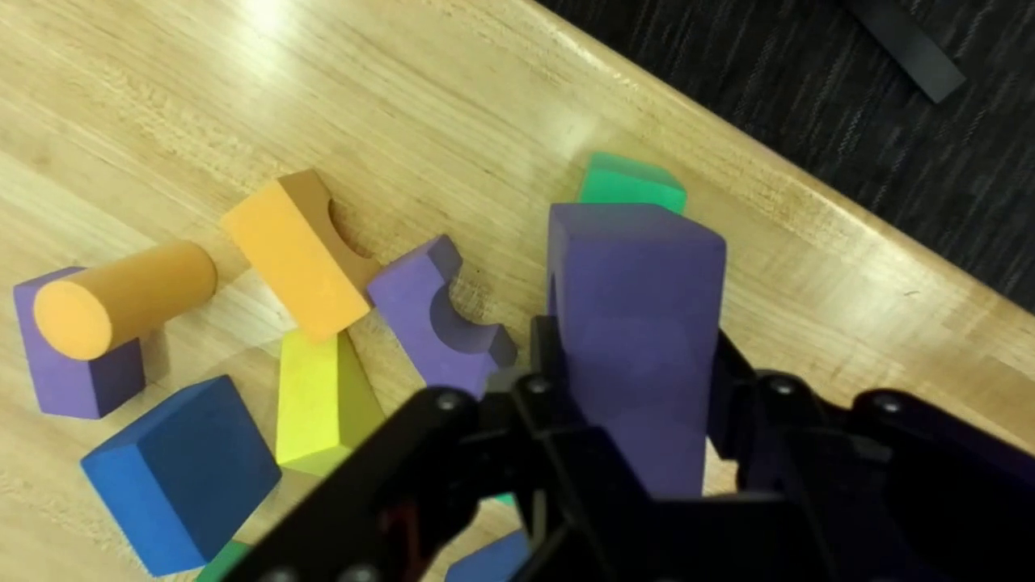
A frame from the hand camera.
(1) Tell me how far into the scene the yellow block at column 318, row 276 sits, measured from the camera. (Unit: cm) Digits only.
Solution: 28.2
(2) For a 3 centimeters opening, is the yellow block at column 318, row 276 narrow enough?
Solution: No
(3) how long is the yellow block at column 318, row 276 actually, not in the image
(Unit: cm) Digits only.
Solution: 7.4
